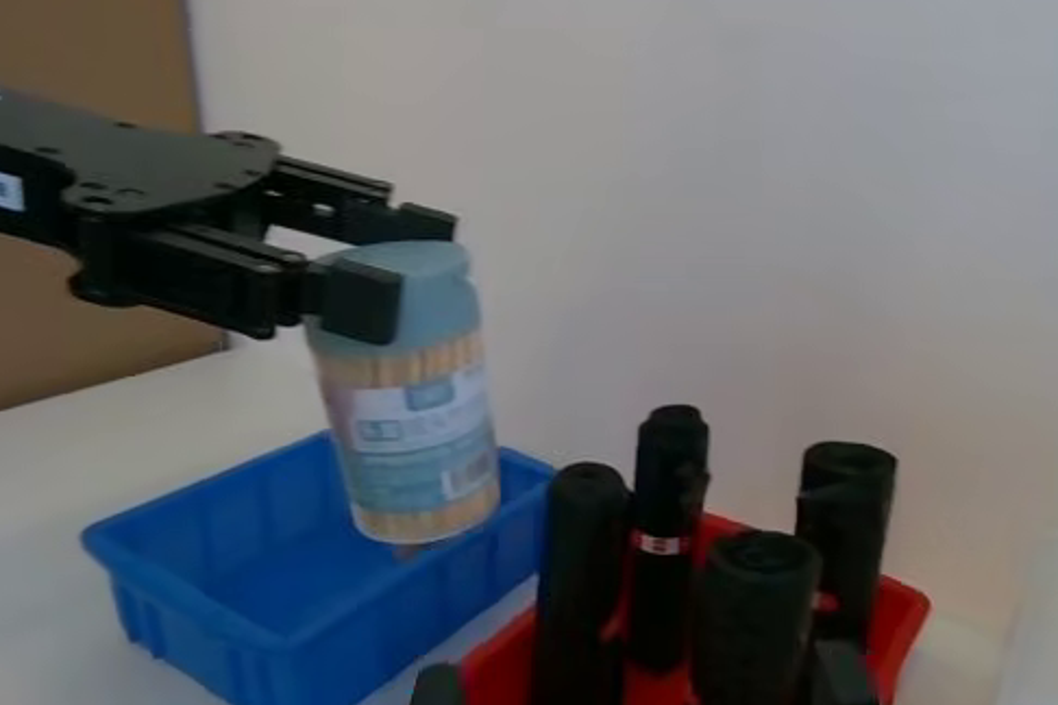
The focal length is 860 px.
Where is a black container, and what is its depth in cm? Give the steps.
Position in the image: (575, 662)
Opposite edges: (537, 616), (611, 622)
Span in the image = sqrt((611 - 537)^2 + (622 - 616)^2) = 74 px
Real span ≈ 3.4 cm
Distance from the camera = focal length * real span / span in the image = 860 * 3.4 / 74 = 39.5 cm
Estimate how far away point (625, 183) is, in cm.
61.4
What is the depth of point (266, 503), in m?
0.574
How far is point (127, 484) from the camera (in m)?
0.659
